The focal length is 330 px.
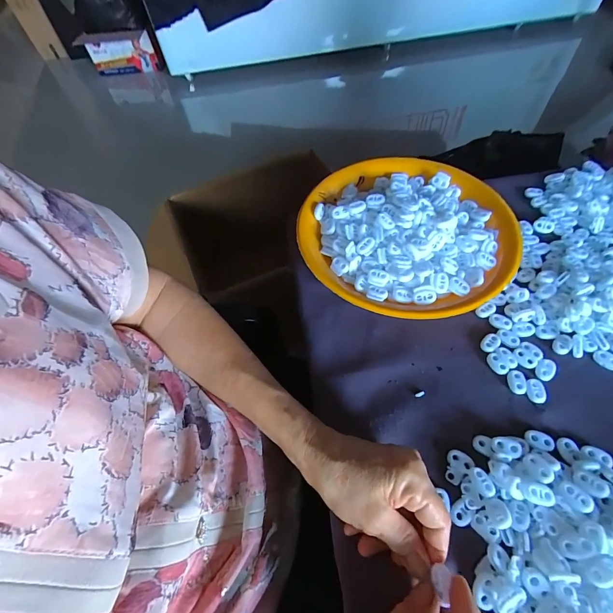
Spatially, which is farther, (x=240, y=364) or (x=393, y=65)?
(x=393, y=65)

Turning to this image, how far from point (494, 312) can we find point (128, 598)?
0.379 meters

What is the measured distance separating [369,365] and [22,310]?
27.0cm

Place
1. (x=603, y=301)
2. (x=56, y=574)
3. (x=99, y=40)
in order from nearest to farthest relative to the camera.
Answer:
1. (x=56, y=574)
2. (x=603, y=301)
3. (x=99, y=40)

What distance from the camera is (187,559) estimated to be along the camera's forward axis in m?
0.211

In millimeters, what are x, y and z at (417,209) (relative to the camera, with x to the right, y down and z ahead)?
(124, -108, 375)

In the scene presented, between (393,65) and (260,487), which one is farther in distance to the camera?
(393,65)

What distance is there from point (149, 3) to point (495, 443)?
261.0 cm

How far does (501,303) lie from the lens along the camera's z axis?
1.192 ft

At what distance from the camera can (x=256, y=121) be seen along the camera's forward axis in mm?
2303

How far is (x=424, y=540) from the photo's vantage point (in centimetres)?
23.0

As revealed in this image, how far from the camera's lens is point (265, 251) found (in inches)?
51.92

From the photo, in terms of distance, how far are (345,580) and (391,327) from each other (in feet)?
0.734

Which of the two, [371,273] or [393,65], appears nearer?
[371,273]

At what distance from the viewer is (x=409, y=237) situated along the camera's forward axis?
1.204 feet

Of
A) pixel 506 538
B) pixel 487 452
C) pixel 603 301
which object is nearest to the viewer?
pixel 506 538

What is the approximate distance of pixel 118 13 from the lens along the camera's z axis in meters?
2.074

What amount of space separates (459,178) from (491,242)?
10.9 cm

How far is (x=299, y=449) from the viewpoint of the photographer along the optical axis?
0.245 m

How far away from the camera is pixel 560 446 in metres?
0.283

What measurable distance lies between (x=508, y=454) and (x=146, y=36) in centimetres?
284.4

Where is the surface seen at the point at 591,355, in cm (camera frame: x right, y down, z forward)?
(27.9, 4.9, 32.8)

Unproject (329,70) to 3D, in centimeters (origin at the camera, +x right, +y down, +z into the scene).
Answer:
(13.9, -140.5, 199.0)
